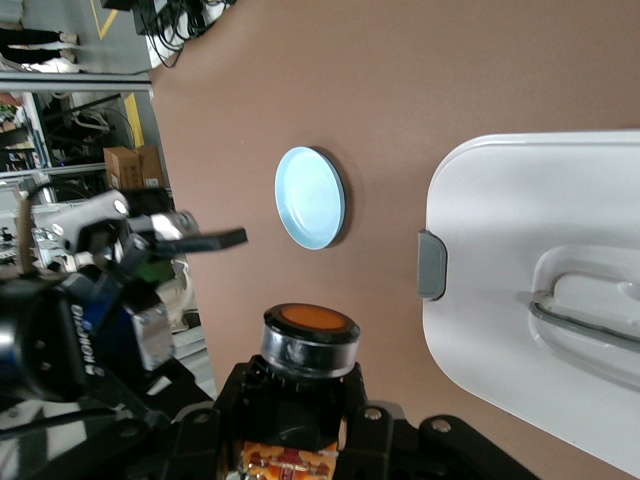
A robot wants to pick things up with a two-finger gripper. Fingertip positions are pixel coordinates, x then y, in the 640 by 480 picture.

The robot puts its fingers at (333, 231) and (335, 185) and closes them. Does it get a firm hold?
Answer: No

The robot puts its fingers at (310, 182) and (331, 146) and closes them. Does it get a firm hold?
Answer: Yes

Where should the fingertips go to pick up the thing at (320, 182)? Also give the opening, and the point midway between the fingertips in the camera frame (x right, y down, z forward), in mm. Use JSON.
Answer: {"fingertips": [[317, 203], [334, 249]], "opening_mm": 88, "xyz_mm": [6, -27, 691]}

